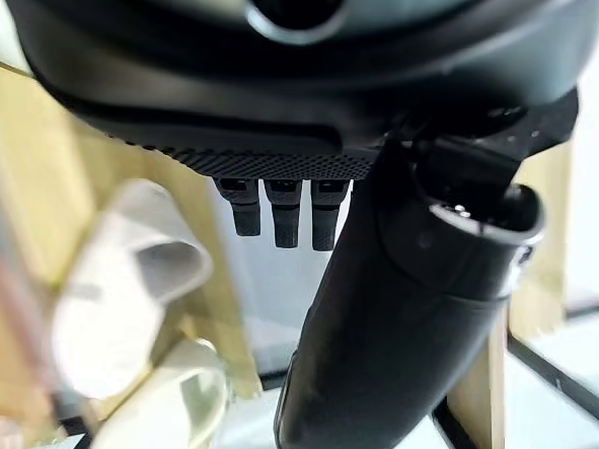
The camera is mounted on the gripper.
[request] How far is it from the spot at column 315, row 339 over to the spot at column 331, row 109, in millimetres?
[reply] 64 millimetres
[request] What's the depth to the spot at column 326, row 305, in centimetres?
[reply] 8.5 centimetres
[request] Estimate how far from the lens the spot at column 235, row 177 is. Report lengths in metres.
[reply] 0.101 metres
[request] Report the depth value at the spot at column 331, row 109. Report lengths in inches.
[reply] 2.3 inches
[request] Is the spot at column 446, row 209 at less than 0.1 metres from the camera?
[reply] yep
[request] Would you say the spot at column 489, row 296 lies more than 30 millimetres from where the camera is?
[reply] yep
